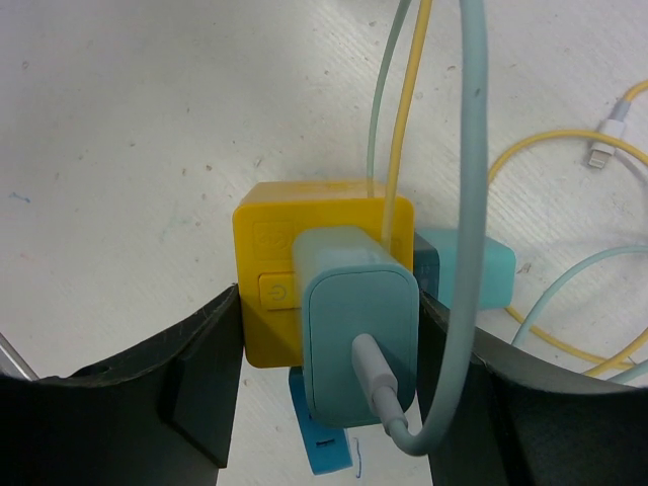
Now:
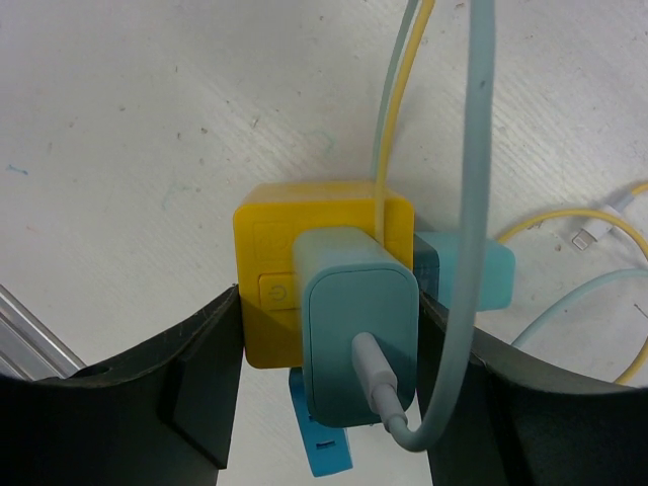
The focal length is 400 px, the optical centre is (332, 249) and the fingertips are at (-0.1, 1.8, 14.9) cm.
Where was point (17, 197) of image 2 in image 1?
[16, 224]
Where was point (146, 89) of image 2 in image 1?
[157, 127]
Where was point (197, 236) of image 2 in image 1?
[193, 270]
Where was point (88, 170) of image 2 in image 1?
[91, 201]
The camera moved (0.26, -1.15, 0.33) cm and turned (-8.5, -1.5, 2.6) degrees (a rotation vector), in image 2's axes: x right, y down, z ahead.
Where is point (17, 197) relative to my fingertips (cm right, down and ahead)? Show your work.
Same point in image 1: (16, 224)
Lens distortion: small
With the camera's turn undone = (16, 224) rotated by (8.5, 1.5, -2.6) degrees = (25, 179)
Parallax in y = 179 - 197 = -18 px
Pixels from centre = 179 - 249 = -70 px
Depth = (focal length * move down - pixels from centre * move ahead) / parallax = (400 * (-1.15) - (-70) * 0.33) / (-18) = (-460 - (-23.1)) / (-18) = -436.9 / (-18) = 24.3 cm
Right of the camera: about -19.4 cm
Down from the camera: about -3.2 cm
From the fingertips = (right, down, depth) - fingertips = (-19.4, -3.2, 24.3) - (-0.1, 1.8, 14.9) = (-19.3, -5.0, 9.4) cm
Between the fingers? no
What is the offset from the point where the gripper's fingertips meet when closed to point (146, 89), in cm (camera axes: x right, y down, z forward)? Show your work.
Same point in image 1: (157, 127)
Lens distortion: small
With the camera's turn undone = (157, 127) rotated by (8.5, 1.5, -2.6) degrees = (153, 69)
Parallax in y = 69 - 89 = -20 px
Pixels from centre = 69 - 249 = -180 px
Depth = (focal length * move down - pixels from centre * move ahead) / parallax = (400 * (-1.15) - (-180) * 0.33) / (-20) = (-460 - (-59.4)) / (-20) = -400.6 / (-20) = 20.0 cm
Right of the camera: about -9.5 cm
Down from the camera: about -8.1 cm
From the fingertips = (right, down, depth) - fingertips = (-9.5, -8.1, 20.0) - (-0.1, 1.8, 14.9) = (-9.4, -9.9, 5.1) cm
Between the fingers? no
